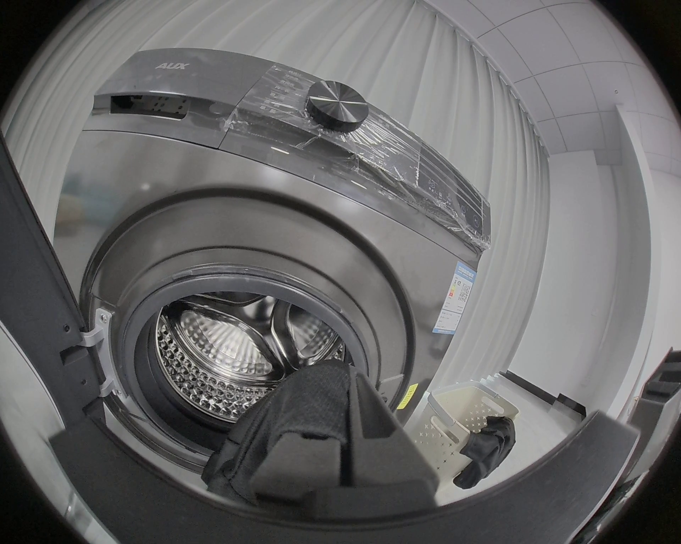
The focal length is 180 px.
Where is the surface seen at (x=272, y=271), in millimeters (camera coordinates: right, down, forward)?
(-65, 0, 171)

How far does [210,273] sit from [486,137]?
1496mm

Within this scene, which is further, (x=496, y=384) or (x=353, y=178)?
(x=496, y=384)

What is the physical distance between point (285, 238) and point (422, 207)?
0.525ft

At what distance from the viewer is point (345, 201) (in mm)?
173

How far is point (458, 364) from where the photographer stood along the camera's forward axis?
1.045 meters

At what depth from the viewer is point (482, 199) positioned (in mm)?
263

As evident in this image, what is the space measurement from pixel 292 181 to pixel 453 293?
0.883 feet

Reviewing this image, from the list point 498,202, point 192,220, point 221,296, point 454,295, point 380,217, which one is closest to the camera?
point 192,220

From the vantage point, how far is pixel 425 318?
0.248 meters

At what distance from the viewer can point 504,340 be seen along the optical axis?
1275 millimetres

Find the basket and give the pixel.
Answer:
(455, 413)

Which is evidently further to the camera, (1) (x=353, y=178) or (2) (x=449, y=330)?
(2) (x=449, y=330)

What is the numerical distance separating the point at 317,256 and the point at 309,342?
1.419 feet

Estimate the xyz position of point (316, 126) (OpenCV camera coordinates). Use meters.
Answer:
(-0.022, -0.136, 0.143)

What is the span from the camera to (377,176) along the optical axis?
17.5 centimetres

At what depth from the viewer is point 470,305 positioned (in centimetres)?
95.5

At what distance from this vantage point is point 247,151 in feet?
0.437
